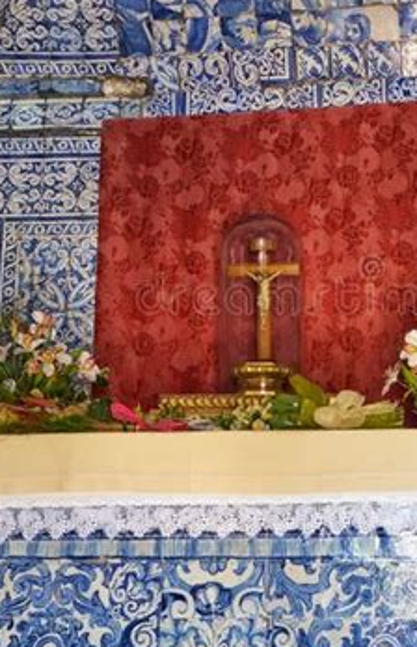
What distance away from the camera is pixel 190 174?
18.7 ft

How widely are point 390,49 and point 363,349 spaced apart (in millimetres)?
1722

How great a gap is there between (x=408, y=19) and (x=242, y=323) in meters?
1.95

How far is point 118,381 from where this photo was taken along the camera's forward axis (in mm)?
5490

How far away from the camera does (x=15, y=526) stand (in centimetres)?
344

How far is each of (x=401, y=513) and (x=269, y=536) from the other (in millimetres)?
447

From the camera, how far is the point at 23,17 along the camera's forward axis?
5823 mm

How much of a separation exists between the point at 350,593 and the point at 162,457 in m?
0.75

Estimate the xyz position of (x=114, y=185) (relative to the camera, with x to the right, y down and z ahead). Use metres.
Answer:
(-0.52, -0.78, 5.73)

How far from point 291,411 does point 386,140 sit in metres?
2.32

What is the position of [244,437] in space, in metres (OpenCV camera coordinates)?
(0.12, 0.37, 3.33)

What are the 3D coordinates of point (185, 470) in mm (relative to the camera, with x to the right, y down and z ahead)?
(-72, 476, 3324)

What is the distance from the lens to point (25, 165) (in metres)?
5.80

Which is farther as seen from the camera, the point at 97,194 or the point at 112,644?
the point at 97,194

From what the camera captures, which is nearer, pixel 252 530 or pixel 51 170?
pixel 252 530

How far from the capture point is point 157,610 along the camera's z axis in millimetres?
3394

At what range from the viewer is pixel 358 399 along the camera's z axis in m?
3.66

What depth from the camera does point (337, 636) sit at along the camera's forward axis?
3.27 meters

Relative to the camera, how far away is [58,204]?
18.8 ft

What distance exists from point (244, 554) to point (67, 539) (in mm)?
596

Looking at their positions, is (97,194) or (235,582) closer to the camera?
(235,582)
